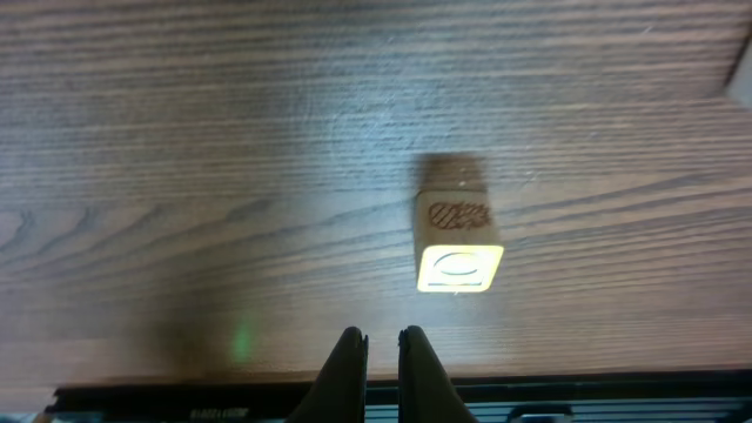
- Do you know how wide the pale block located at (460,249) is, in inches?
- 1.2 inches
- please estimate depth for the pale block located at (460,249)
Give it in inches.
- 5.5 inches
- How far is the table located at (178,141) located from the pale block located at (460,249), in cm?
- 11.3 centimeters
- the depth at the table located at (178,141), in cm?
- 14.3 centimeters
